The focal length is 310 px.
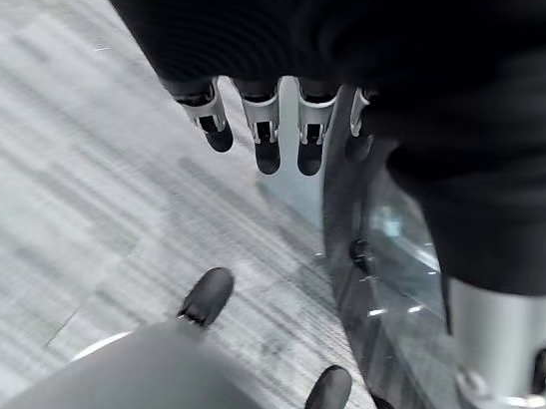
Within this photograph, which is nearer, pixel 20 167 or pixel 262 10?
pixel 262 10

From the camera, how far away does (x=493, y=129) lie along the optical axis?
0.05 metres

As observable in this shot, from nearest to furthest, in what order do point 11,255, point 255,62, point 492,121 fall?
1. point 492,121
2. point 255,62
3. point 11,255

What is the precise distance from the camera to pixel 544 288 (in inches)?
2.21

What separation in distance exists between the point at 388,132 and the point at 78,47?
782mm

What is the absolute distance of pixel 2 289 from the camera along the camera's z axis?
1.792ft

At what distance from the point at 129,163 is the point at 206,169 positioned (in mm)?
142

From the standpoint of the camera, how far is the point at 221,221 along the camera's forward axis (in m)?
0.63

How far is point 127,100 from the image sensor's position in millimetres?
653

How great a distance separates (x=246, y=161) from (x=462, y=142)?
0.62 metres

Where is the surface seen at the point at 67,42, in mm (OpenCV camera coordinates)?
(-407, -322, 661)

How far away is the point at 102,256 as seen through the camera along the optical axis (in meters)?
0.58

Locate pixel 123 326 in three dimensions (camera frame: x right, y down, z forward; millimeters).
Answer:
(-260, 215, 561)

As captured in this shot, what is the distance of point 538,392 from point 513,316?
31mm

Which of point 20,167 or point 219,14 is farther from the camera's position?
point 20,167

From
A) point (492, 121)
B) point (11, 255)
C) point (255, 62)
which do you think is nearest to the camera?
point (492, 121)

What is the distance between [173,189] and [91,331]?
283 mm

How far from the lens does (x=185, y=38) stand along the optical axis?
7.4cm

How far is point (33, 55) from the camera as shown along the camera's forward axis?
2.110 feet

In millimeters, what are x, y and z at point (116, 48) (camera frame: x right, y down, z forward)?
(-319, -320, 675)

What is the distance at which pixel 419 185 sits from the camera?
0.205ft

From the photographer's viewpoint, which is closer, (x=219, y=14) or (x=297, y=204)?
(x=219, y=14)
